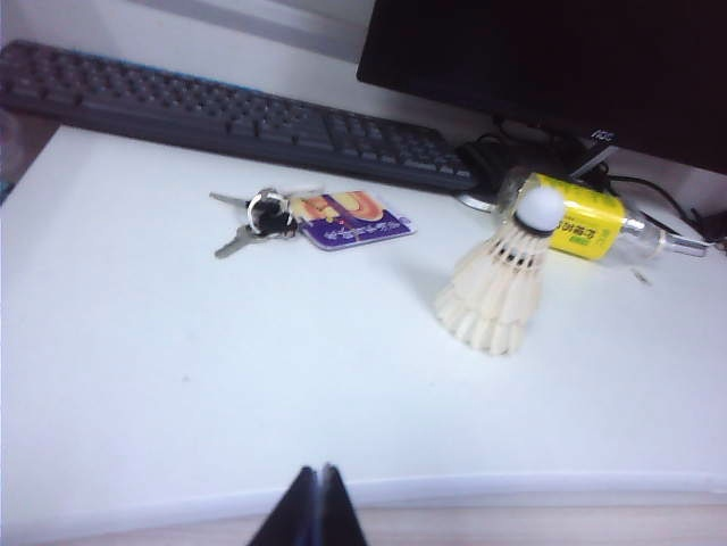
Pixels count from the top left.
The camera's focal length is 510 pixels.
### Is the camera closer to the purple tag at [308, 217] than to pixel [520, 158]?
Yes.

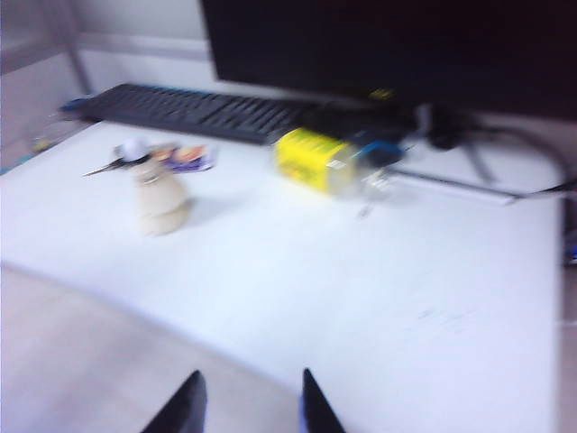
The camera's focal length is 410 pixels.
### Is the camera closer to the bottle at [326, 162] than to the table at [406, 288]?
No.

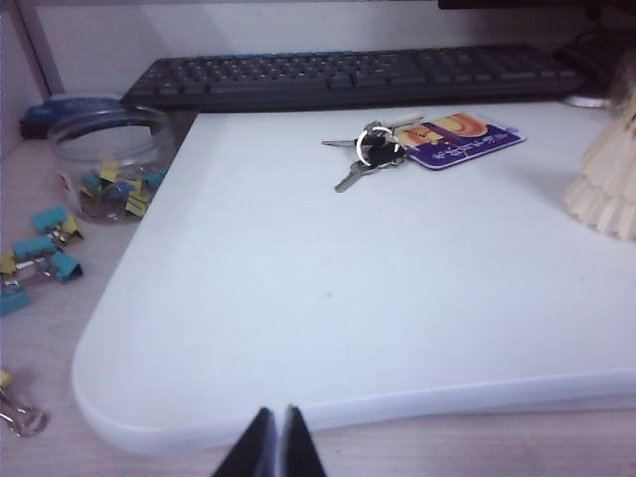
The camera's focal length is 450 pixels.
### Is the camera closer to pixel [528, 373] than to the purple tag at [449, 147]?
Yes.

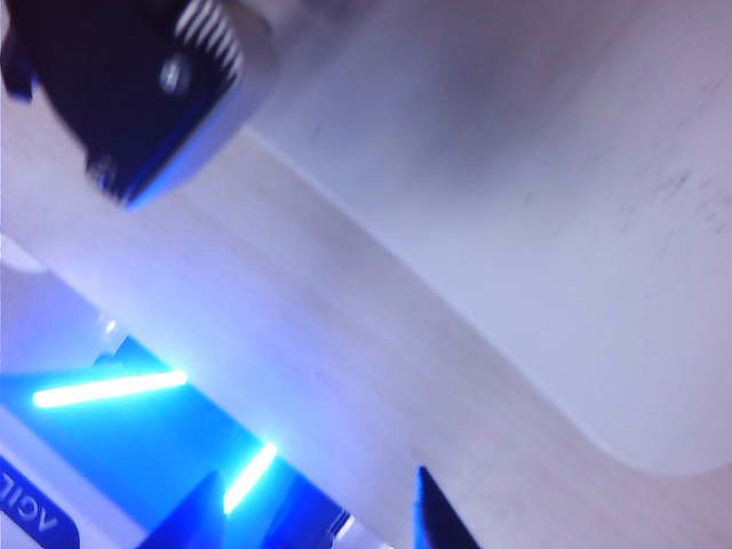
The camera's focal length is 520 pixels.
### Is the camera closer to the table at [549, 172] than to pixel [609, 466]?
Yes.

